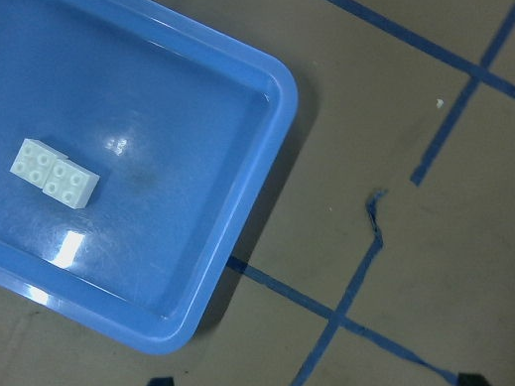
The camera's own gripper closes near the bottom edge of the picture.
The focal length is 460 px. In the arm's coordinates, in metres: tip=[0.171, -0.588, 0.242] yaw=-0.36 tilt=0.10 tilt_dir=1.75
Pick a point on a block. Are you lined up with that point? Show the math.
Block: pixel (70, 184)
Where the gripper would land: (308, 279)
Offset right in the image ≈ -0.198 m
Offset up in the image ≈ 0.088 m
Image right, in the arm's axes = (cos(yaw), sin(yaw)) = (cos(-0.36), sin(-0.36)) = (0.936, -0.352)
Image up, in the arm's axes = (-sin(yaw), cos(yaw)) = (0.352, 0.936)
Move = offset right × image right + offset up × image up = -0.198 × (0.936, -0.352) + 0.088 × (0.352, 0.936) = (-0.154, 0.152) m
New position = tip + move = (0.171, -0.588) + (-0.154, 0.152) = (0.017, -0.436) m
Length of the move = √((-0.154)² + 0.152²) = 0.216 m
Lined up (within 0.02 m)? 0.216 ≥ 0.02, so no
